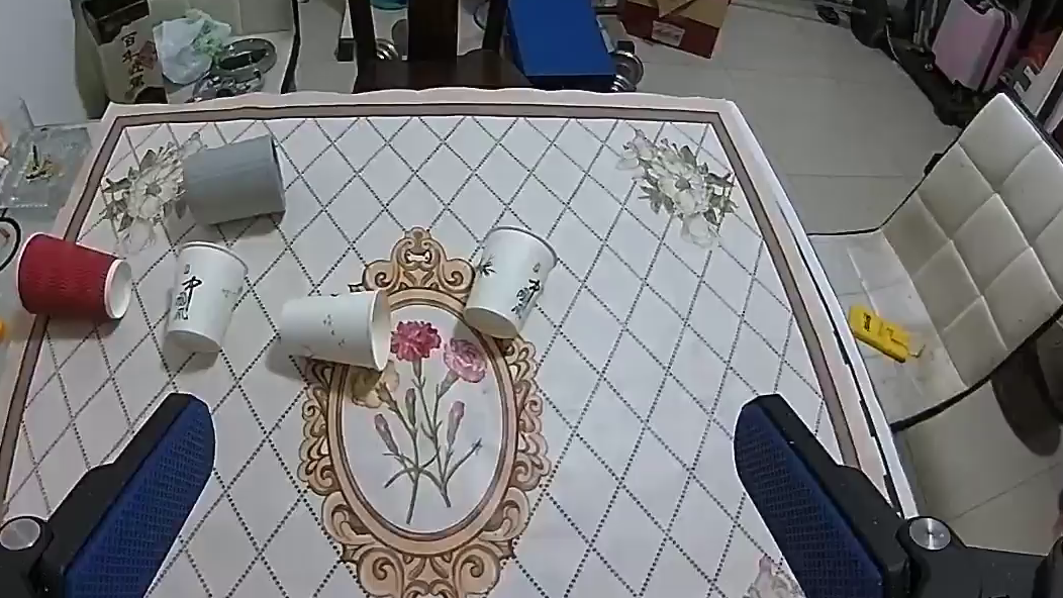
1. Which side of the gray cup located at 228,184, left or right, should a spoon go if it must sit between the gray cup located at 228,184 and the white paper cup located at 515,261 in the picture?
right
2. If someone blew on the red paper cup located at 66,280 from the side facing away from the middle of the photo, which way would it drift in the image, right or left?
right
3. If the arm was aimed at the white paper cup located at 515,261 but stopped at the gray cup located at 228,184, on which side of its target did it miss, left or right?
left
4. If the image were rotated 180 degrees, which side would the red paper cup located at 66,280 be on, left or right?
right
